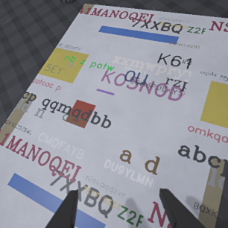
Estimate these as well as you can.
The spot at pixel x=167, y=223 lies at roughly 5.6 inches from the camera.
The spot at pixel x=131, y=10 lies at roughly 9.8 inches from the camera.
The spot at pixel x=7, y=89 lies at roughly 8.8 inches from the camera.
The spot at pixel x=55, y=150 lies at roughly 7.1 inches from the camera.
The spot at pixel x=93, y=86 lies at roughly 8.1 inches from the camera.
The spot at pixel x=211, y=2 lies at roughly 9.1 inches from the camera.
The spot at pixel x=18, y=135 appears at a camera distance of 7.6 inches.
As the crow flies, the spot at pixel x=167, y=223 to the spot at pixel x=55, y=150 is 4.4 inches.
